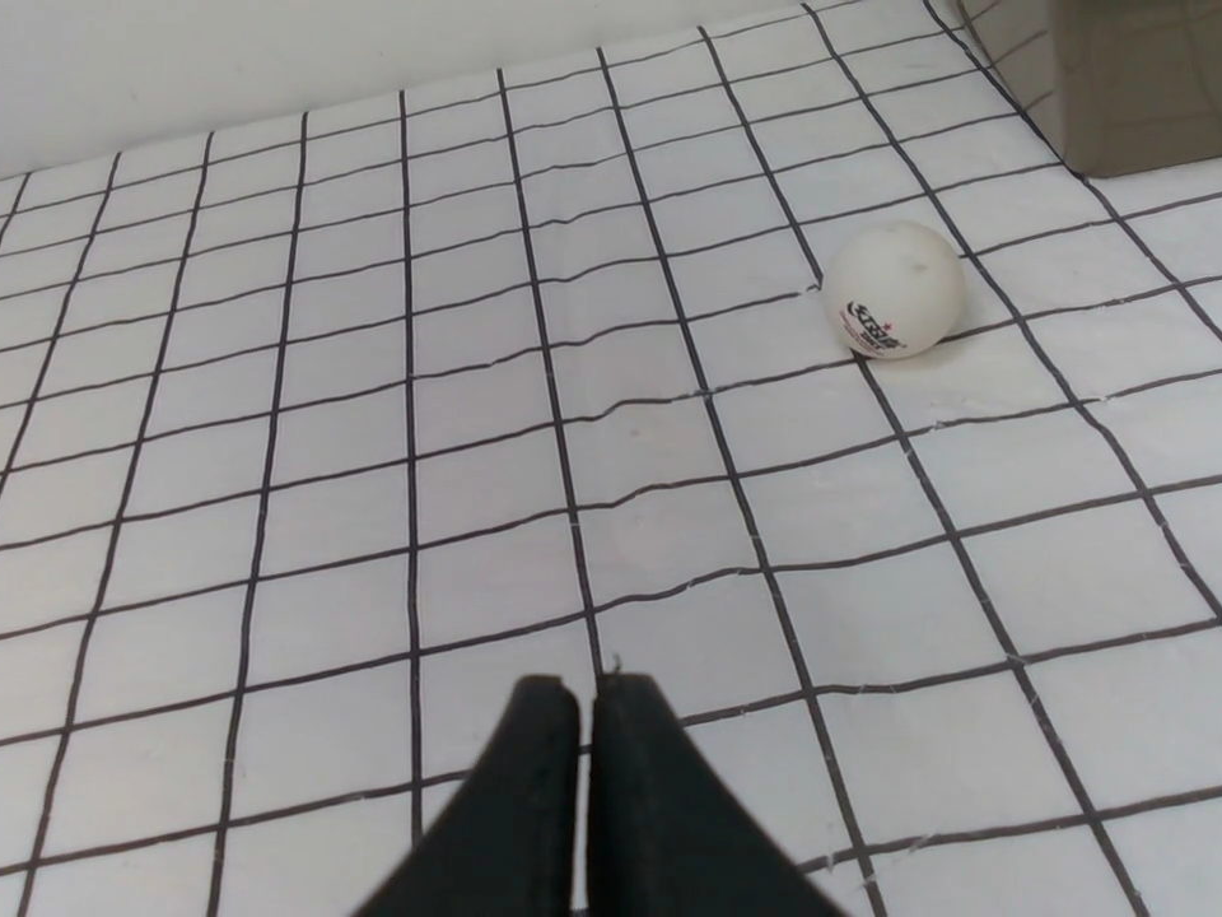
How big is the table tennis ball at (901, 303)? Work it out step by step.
Actual span ≈ 3.8 cm
Edge pixels: (868, 228), (922, 350)
Apparent span = √((922 − 868)² + (350 − 228)²) = 133 px
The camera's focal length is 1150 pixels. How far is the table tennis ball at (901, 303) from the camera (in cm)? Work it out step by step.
Distance = focal length × actual span / apparent span = 1150 × 3.8 / 133 = 32.9 cm
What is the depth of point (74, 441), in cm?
38.9
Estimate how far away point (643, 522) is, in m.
0.314
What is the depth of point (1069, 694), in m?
0.253
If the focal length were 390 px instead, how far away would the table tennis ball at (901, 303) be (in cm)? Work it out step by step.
Distance = focal length × actual span / apparent span = 390 × 3.8 / 133 = 11.1 cm
